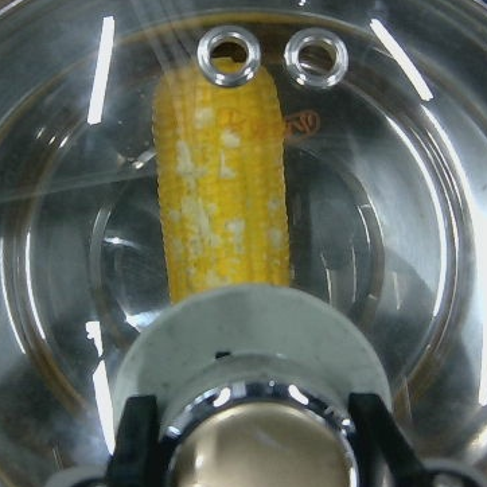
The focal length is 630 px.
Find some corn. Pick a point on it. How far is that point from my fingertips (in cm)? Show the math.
Where the fingertips would meet: at (251, 428), depth ≈ 16.0 cm
Corn: at (219, 136), depth ≈ 22.1 cm
Forward = object depth - fingertip depth = 22.1 - 16.0 = 6.1 cm
Right of the fingertips ≈ -0.7 cm
Down from the fingertips ≈ -8.1 cm
Total distance = √(forward² + right² + down²) = √(6.1² + (-0.7)² + (-8.1)²) = 10.2 cm
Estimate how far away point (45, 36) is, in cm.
19.1
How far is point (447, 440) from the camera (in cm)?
23.6
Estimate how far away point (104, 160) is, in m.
0.262
